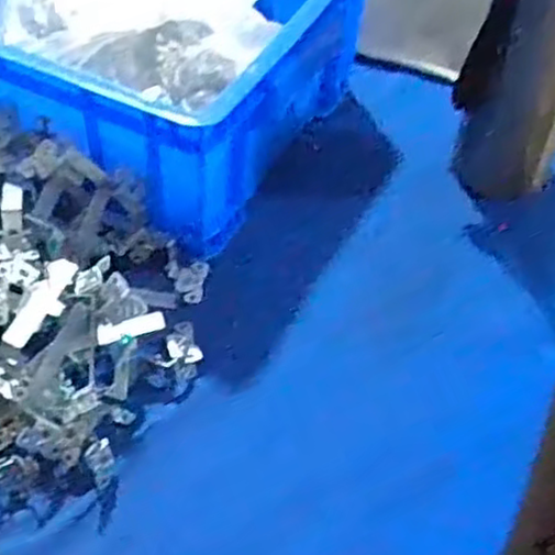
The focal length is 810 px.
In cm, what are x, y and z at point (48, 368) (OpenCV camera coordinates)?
(-13.7, 5.5, 47.1)

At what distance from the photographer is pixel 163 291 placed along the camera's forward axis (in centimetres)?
57.1

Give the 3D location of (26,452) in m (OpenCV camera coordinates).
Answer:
(-0.145, 0.101, 0.449)

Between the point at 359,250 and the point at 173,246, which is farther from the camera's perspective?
the point at 359,250

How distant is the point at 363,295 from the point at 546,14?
0.728 feet

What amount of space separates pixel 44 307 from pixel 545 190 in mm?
392

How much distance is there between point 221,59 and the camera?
23.52 inches

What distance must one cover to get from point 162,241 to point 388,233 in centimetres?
18.1

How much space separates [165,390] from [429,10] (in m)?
0.403

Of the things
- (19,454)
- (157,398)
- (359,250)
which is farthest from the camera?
(359,250)

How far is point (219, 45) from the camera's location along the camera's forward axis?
0.613m

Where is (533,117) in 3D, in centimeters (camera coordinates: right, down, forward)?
(18.0, -11.2, 61.0)

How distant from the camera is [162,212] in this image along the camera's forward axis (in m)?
0.558

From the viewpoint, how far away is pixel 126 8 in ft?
2.003

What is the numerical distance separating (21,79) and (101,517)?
0.302 metres

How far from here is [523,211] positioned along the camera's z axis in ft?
2.100

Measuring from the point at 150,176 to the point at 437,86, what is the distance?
300 millimetres

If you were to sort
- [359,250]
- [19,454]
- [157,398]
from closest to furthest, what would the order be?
[19,454] → [157,398] → [359,250]

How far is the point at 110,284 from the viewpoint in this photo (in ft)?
1.655

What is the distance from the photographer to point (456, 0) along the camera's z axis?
68.9 cm

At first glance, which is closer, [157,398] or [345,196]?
[157,398]

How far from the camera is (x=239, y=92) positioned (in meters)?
0.525
